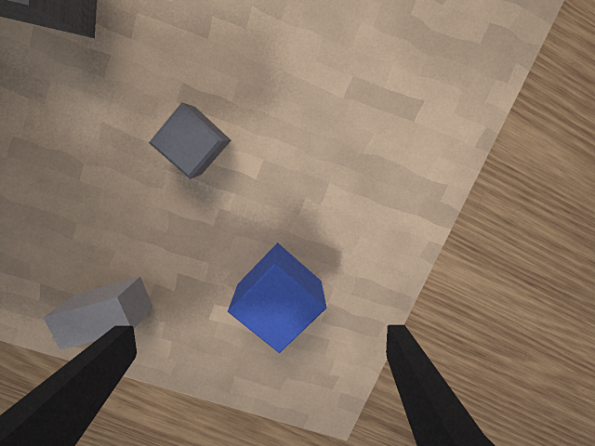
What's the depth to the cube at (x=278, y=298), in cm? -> I'd say 16.0 centimeters.
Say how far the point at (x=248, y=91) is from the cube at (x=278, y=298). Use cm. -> About 10.4 centimeters apart.
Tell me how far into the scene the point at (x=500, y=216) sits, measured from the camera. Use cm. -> Around 18.9 centimeters.
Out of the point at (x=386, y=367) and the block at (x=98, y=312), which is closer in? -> It's the block at (x=98, y=312).
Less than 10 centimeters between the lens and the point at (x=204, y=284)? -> No
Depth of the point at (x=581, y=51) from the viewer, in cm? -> I'd estimate 16.9 centimeters.
